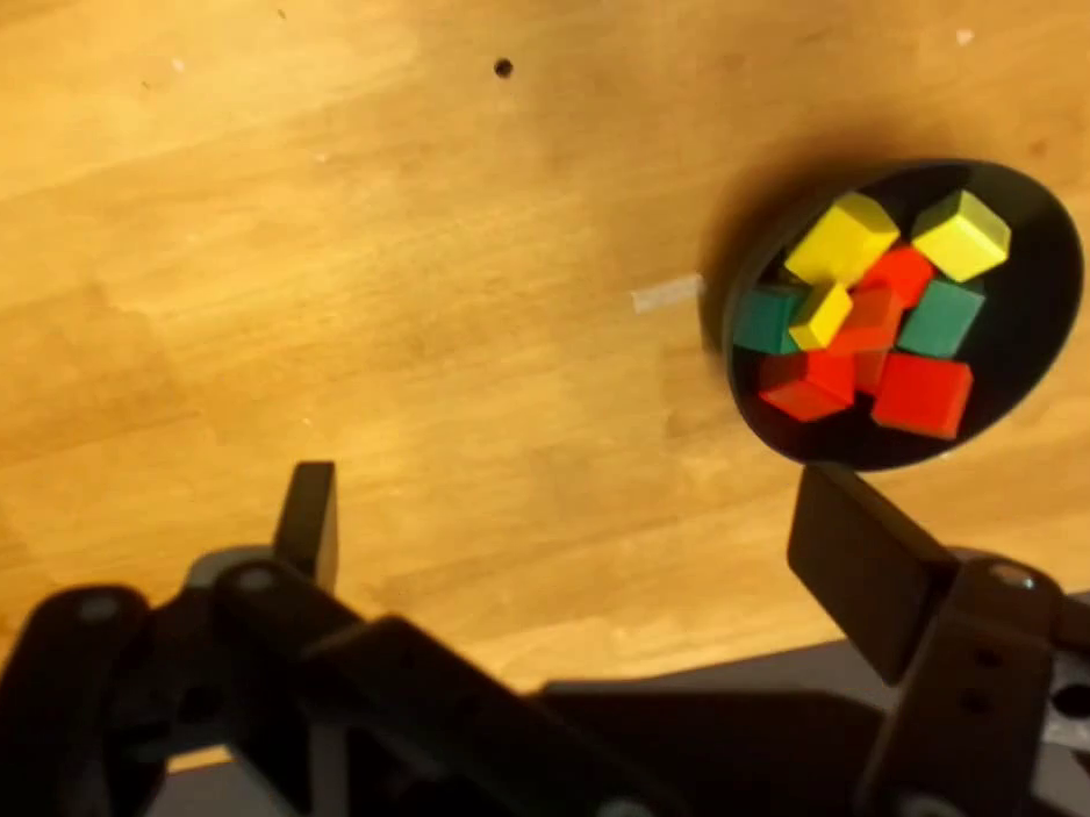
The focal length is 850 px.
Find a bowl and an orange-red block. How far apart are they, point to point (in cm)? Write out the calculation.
Bowl: pixel (1020, 302), depth ≈ 45.5 cm
Orange-red block: pixel (868, 320), depth ≈ 44.9 cm
Difference in the image plane ≈ 8.5 cm
Depth difference = 45.5 - 44.9 = 0.6 cm
Distance = √(difference in the image plane² + depth difference²) = √(8.5² + 0.6²) = 8.5 cm
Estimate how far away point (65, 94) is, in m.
0.432
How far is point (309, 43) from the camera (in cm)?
41.9
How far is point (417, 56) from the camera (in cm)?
42.2
